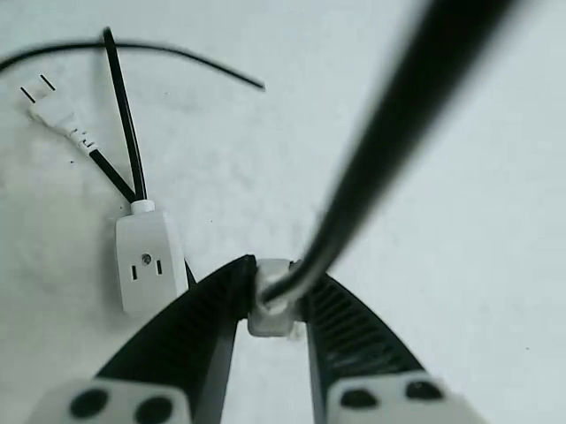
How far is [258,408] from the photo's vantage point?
0.200m

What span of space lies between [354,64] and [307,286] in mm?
203

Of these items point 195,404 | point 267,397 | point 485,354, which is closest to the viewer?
point 195,404

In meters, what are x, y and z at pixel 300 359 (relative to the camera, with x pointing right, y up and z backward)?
(0.012, -0.080, -0.210)

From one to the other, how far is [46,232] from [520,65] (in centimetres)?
33.3

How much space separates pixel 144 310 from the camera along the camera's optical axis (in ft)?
0.626

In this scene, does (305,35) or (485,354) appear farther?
(305,35)

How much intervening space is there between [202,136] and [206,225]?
5.6 centimetres

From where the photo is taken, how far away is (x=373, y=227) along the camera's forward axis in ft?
0.784

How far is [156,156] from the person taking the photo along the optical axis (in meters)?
0.232

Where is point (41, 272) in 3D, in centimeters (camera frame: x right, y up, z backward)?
(-11.9, -3.3, -20.4)

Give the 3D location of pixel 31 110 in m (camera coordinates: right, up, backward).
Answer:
(-0.135, 0.052, -0.222)

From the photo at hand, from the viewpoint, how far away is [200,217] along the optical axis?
0.738 feet

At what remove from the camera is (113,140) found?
0.231m

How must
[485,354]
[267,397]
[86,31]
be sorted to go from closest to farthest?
[267,397], [485,354], [86,31]

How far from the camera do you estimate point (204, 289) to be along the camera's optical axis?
11.3cm

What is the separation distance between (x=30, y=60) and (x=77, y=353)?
0.172 meters

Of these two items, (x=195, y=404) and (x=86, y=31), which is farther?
(x=86, y=31)

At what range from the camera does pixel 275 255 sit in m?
0.225

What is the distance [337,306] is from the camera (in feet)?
0.349

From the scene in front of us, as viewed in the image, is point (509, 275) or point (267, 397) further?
point (509, 275)

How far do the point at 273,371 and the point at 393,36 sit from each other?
0.777ft

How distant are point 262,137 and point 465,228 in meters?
0.137
